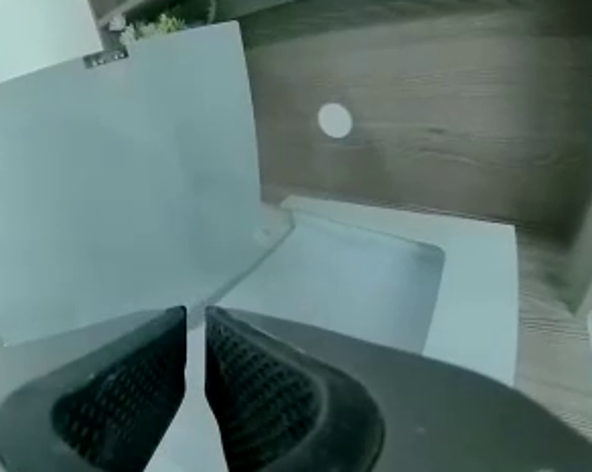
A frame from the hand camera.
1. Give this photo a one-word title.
Gripper
2. What's the range from the camera to the point at (400, 225)?
31.7 cm
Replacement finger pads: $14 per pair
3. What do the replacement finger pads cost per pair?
They cost $14 per pair.
4. How far is the point at (351, 278) from where the picture was taken?
32.8 cm
5. Am I right that the point at (325, 349) is closer to the camera than the point at (21, 15), or not?
Yes
6. Pick the nearer of the point at (169, 321) and the point at (374, 296).
The point at (169, 321)
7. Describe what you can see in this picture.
Two dark gripper fingers with textured pads point towards pale, flat-sided objects, one with a recessed panel, in front of a brown wood-grain surface with a round white spot on it.
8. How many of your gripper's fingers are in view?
Two gripper fingers are in view.
